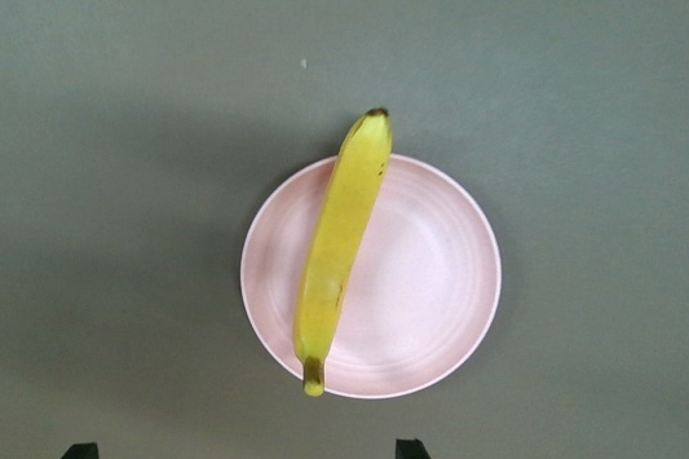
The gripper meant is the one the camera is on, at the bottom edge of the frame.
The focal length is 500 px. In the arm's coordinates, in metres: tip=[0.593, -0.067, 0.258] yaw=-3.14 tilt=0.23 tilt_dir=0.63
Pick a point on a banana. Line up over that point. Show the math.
Banana: at (365, 151)
Where the gripper would land: (315, 280)
Offset right in the image ≈ 0.033 m
Offset up in the image ≈ 0.090 m
Image right, in the arm's axes = (cos(yaw), sin(yaw)) = (cos(-3.14), sin(-3.14)) = (-1.000, -0.002)
Image up, in the arm's axes = (-sin(yaw), cos(yaw)) = (0.002, -1.000)
Move = offset right × image right + offset up × image up = 0.033 × (-1.000, -0.002) + 0.090 × (0.002, -1.000) = (-0.033, -0.090) m
Target = tip + move = (0.593, -0.067) + (-0.033, -0.090) = (0.560, -0.157) m
Length of the move = √((-0.033)² + (-0.090)²) = 0.096 m
Lined up before the move (within 0.02 m)? 0.096 ≥ 0.02, so no
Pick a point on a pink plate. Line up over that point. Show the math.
Pink plate: at (425, 281)
Where the gripper would land: (315, 280)
Offset right in the image ≈ 0.082 m
Offset up in the image ≈ -0.010 m
Image right, in the arm's axes = (cos(yaw), sin(yaw)) = (cos(-3.14), sin(-3.14)) = (-1.000, -0.002)
Image up, in the arm's axes = (-sin(yaw), cos(yaw)) = (0.002, -1.000)
Move = offset right × image right + offset up × image up = 0.082 × (-1.000, -0.002) + (-0.010) × (0.002, -1.000) = (-0.082, 0.010) m
Target = tip + move = (0.593, -0.067) + (-0.082, 0.010) = (0.511, -0.057) m
Length of the move = √((-0.082)² + 0.010²) = 0.083 m
Lined up before the move (within 0.02 m)? 0.083 ≥ 0.02, so no
